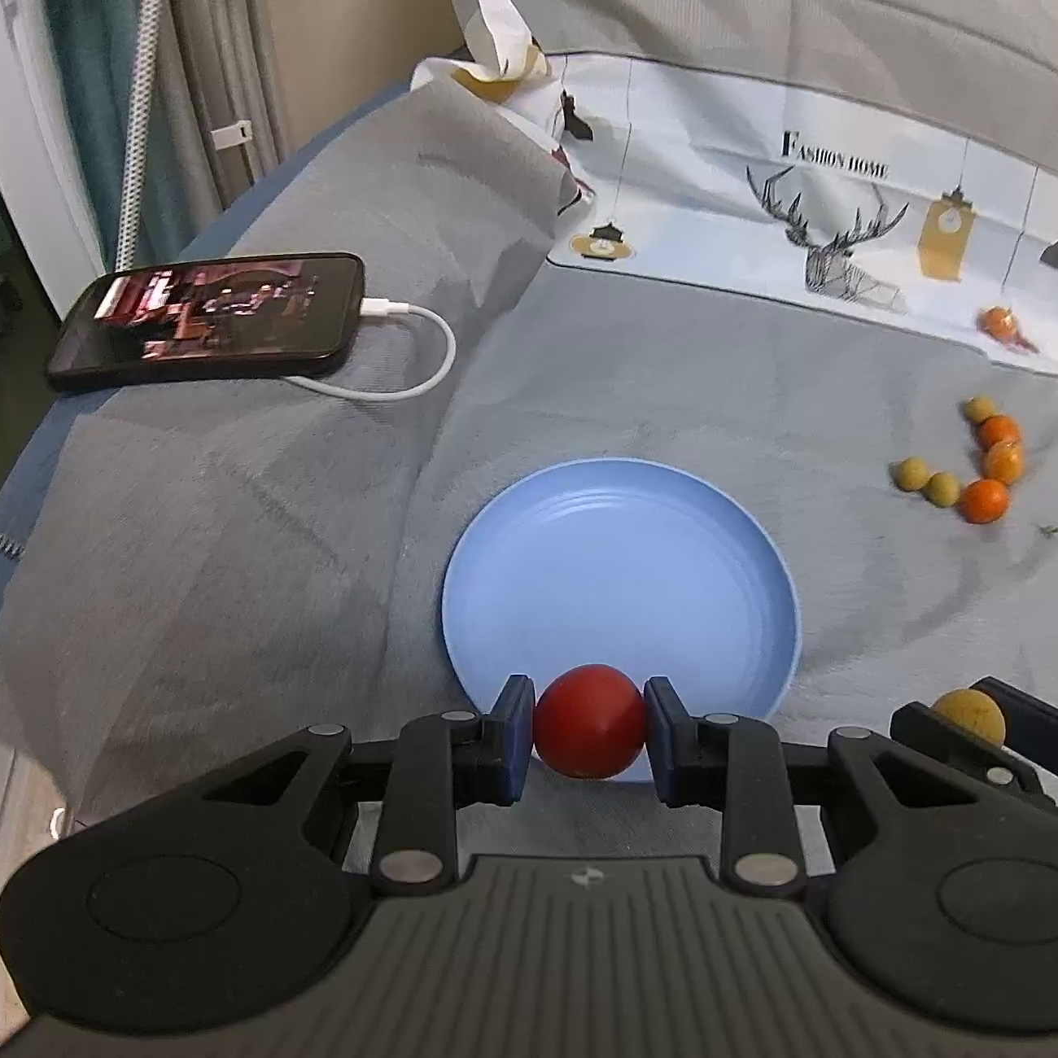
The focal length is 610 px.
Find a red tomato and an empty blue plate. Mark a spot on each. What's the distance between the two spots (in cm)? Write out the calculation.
Red tomato: pixel (589, 721), depth ≈ 13.2 cm
Empty blue plate: pixel (622, 570), depth ≈ 35.3 cm
Offset across the image ≈ 3.0 cm
Depth offset = 35.3 − 13.2 = 22.1 cm
Distance = √(offset across the image² + depth offset²) = √(3.0² + 22.1²) = 22.3 cm
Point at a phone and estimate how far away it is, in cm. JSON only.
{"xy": [211, 320], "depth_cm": 21.7}
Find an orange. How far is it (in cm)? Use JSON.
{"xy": [1002, 324], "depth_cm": 52.4}
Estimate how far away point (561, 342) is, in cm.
45.8
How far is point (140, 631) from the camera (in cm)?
14.9
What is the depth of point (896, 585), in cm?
36.9
